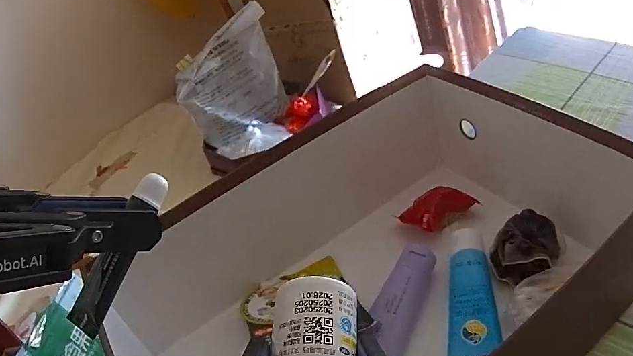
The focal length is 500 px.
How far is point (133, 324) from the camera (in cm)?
39.4
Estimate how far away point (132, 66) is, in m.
1.564
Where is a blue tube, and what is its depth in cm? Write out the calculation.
Pixel: (472, 308)
Edge pixels: (448, 301), (495, 302)
Apparent size = √((495 − 448)² + (302 − 301)²) = 47 px
True size ≈ 3.5 cm
Depth = focal length × true size / apparent size = 500 × 3.5 / 47 = 37.2 cm
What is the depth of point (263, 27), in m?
1.246
